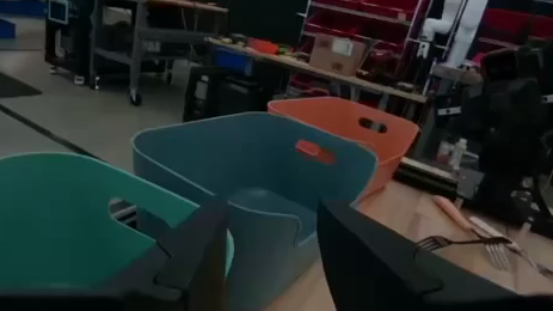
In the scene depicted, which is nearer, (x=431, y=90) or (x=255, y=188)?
(x=255, y=188)

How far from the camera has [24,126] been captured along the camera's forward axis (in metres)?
2.578

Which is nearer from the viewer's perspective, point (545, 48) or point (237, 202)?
point (237, 202)

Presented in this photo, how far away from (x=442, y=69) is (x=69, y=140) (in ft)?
8.065

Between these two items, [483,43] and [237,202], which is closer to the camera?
[237,202]

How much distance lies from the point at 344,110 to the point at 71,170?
59.3 cm

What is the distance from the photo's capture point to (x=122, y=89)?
154.37 inches

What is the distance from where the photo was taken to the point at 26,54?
4365 mm

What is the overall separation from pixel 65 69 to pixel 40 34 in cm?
191.5

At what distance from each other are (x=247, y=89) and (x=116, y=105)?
1.311 metres

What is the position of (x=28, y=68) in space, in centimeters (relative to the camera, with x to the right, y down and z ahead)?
(-260.6, -90.9, 381.4)

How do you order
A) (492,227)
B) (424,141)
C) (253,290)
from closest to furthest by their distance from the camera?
(253,290) → (492,227) → (424,141)

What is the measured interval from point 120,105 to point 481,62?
131.70 inches

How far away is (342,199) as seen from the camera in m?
0.513

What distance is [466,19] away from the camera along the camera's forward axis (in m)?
2.317

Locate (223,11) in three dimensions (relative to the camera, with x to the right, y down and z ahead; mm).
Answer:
(-568, -1541, 4082)

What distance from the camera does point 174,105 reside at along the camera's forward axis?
12.708 feet

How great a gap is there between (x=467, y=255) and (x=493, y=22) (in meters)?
3.904

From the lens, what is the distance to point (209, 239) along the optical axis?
0.252ft

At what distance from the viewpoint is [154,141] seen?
0.383 m

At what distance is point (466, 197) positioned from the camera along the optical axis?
2.399 feet

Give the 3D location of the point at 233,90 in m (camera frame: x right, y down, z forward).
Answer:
(-0.345, -0.514, 3.031)

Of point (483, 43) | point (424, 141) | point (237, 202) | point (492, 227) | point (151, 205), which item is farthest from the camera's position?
point (483, 43)
